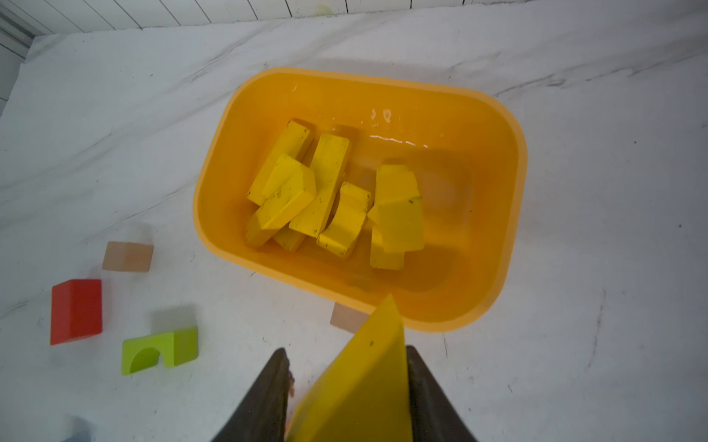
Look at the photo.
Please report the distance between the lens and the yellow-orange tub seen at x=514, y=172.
Estimated at 16.5 centimeters.
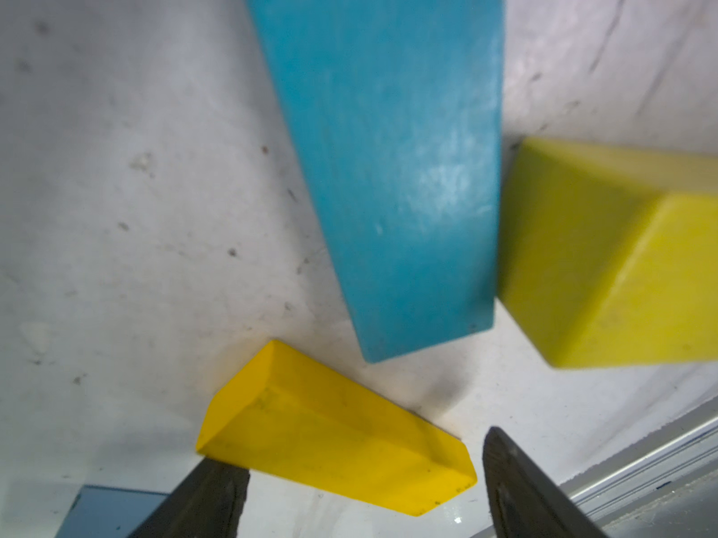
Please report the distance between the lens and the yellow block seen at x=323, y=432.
Estimated at 7.2 centimeters.
